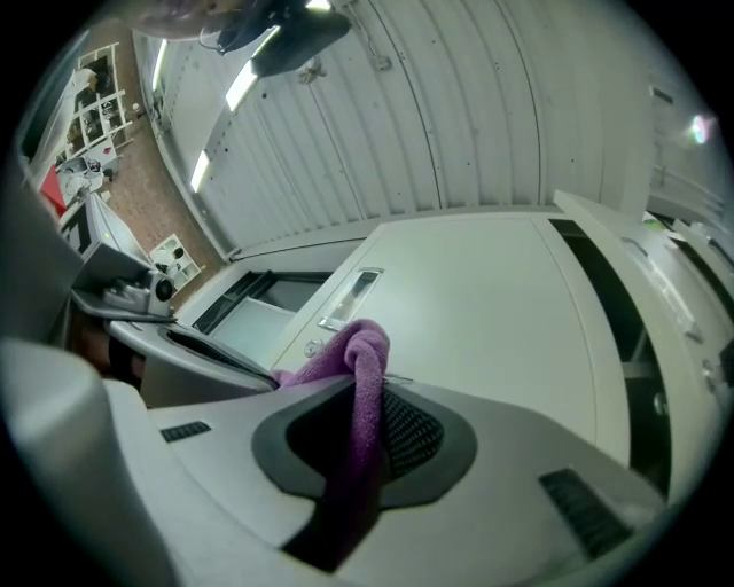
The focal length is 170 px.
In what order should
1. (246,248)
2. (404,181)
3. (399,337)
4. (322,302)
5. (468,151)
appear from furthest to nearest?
(246,248) → (404,181) → (468,151) → (322,302) → (399,337)

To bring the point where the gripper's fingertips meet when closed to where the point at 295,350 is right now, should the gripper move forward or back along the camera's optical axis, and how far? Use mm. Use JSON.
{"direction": "forward", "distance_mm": 60}

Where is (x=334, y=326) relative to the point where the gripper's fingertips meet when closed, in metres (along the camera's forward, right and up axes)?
(0.070, -0.028, 0.016)

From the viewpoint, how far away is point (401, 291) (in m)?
0.183

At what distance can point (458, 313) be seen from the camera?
137mm

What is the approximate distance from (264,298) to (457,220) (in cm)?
258.7

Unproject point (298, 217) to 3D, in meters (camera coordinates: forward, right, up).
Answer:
(1.925, -0.845, 0.895)

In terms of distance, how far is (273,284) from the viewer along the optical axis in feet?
8.116

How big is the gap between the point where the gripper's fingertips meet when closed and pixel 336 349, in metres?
0.021

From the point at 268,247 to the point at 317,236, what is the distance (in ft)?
3.805

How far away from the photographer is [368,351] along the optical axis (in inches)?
3.99

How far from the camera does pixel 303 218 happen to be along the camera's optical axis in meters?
1.909

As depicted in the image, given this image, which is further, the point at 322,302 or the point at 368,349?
the point at 322,302

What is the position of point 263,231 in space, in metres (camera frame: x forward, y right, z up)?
(2.456, -1.694, 0.965)

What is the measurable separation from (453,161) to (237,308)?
296.4cm

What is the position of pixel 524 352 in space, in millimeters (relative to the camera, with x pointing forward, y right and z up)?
(91, 108, -43)

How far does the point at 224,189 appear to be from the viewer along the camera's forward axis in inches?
84.05

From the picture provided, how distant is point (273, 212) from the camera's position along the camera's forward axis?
6.722ft

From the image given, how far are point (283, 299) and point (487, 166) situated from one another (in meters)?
2.355

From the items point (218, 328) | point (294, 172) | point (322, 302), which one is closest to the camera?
point (322, 302)

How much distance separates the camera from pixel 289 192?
1.703 meters

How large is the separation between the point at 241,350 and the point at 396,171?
7.004 ft

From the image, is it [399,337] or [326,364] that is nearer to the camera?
[326,364]

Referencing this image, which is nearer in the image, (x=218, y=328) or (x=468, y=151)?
(x=468, y=151)

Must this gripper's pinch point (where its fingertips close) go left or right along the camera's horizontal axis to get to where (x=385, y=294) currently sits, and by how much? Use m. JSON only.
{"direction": "right", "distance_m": 0.026}

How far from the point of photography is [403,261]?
22.7 centimetres

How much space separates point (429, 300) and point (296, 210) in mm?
2162
